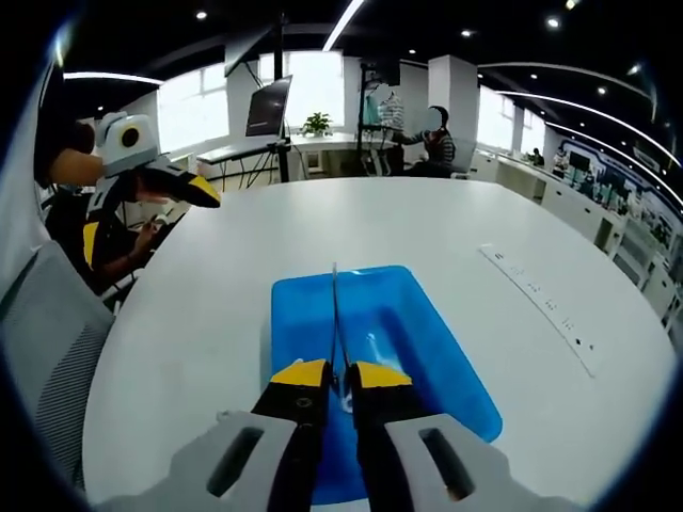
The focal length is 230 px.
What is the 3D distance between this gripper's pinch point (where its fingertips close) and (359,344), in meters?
0.068

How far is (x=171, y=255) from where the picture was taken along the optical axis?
31.1 cm

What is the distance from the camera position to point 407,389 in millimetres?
76

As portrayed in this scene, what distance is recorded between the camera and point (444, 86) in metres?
2.823

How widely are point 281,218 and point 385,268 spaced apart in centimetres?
28.4

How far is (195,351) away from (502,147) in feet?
19.767

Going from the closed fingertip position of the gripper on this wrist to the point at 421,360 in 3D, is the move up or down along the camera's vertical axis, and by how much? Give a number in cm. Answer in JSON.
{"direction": "down", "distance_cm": 2.2}

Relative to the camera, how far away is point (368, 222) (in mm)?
403

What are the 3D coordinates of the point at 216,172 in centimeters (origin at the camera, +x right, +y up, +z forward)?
(-246.2, 172.4, 365.9)

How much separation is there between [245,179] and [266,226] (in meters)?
3.713

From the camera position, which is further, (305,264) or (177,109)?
(177,109)

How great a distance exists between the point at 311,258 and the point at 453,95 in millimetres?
4351

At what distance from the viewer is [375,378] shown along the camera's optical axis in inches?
3.43

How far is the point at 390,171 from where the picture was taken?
225.9cm

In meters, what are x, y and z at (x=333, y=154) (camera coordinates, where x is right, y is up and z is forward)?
(-0.115, 1.362, 2.657)

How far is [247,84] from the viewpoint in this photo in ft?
9.563

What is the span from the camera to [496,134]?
12.036ft

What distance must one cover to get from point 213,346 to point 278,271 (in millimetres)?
129

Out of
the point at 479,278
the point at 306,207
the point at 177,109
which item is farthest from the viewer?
the point at 177,109

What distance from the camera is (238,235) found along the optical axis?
364 millimetres

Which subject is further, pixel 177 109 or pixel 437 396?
pixel 177 109

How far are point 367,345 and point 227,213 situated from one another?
42.0 cm

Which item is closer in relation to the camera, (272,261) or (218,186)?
(272,261)

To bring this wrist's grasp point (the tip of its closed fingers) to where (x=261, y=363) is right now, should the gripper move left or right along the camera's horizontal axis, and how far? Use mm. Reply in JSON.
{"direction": "left", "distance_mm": 74}

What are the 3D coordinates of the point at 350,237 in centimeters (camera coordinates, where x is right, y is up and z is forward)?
(1.3, 3.7, 35.6)

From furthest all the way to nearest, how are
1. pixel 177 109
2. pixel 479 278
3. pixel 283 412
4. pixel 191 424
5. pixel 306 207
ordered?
pixel 177 109 → pixel 306 207 → pixel 479 278 → pixel 191 424 → pixel 283 412

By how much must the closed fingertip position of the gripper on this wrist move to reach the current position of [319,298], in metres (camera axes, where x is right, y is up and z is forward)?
(-0.024, 0.029, 0.071)
